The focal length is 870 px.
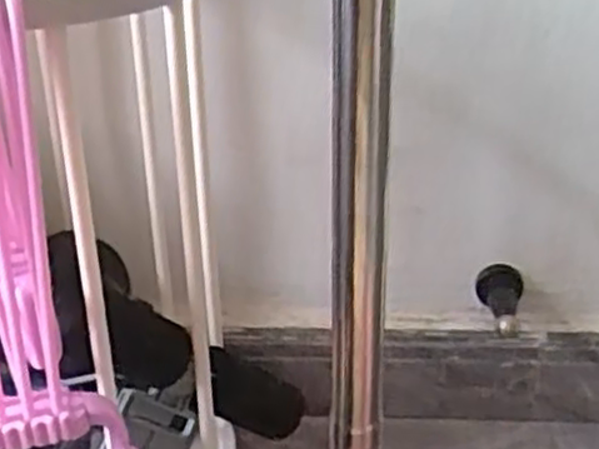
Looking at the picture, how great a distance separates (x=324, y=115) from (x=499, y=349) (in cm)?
28.7

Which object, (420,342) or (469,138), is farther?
(420,342)

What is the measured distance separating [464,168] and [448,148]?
2.5cm

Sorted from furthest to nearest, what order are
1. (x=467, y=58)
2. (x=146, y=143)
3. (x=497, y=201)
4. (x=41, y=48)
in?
1. (x=497, y=201)
2. (x=467, y=58)
3. (x=146, y=143)
4. (x=41, y=48)

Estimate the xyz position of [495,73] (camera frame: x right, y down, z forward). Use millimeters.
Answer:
(161, -124, 715)

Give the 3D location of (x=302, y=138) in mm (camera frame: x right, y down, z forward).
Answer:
(2, -77, 777)

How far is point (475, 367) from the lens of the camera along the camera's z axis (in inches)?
33.27

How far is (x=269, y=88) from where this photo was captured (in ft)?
2.450

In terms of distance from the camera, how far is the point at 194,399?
0.653 m

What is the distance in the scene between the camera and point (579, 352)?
2.758 ft

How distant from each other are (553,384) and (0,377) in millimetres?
547

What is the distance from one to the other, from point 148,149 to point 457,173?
0.928 ft

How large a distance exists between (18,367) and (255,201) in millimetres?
335

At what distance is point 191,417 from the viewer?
65.4 centimetres

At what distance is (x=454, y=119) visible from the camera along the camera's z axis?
0.741m

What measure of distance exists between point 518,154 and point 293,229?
215 mm

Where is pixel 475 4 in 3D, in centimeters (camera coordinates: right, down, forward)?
(13.5, -16.9, 66.8)

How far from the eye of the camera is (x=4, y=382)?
517 mm

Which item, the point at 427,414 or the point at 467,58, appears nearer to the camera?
the point at 467,58

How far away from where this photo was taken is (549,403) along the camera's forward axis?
86.2cm

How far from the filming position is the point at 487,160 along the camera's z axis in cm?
76.3

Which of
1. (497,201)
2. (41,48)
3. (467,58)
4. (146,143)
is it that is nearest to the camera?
(41,48)

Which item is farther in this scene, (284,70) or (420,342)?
(420,342)
